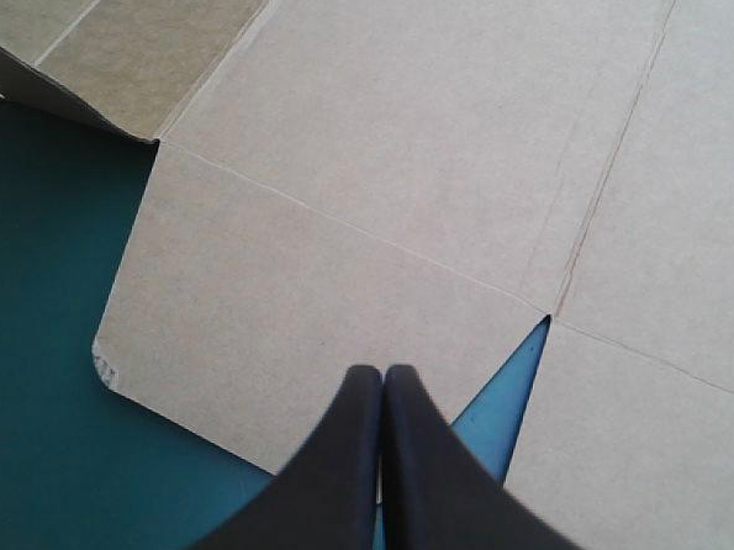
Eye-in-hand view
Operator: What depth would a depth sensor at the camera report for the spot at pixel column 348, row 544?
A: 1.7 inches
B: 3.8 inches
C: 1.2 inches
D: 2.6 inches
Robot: D
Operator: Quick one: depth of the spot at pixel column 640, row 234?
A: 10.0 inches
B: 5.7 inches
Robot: A
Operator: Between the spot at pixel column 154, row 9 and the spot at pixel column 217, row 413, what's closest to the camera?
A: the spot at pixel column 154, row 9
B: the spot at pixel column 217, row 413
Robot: B
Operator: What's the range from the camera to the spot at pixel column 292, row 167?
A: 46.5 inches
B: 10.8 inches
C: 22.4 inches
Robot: B
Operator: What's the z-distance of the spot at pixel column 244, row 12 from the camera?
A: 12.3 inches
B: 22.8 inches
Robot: A
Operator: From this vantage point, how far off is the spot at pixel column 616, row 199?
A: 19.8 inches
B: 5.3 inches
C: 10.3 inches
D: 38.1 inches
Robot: C
